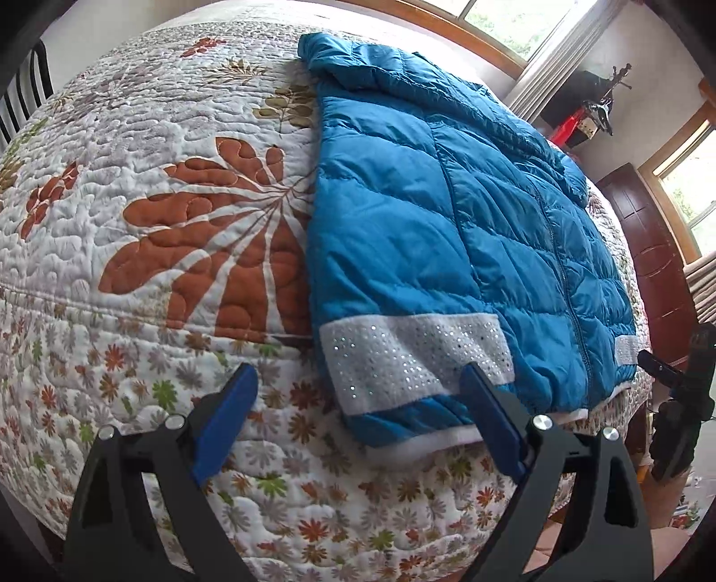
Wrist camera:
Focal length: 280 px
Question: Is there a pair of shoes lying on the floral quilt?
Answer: No, there are no shoes on it.

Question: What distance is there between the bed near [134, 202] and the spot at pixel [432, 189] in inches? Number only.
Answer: 7.1

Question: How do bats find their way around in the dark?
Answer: Many bats make high-pitched sounds and listen for the echoes.

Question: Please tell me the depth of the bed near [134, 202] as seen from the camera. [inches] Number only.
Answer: 4.4

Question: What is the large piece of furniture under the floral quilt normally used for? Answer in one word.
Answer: Sleeping

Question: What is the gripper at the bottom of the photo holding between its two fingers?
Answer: Nothing.

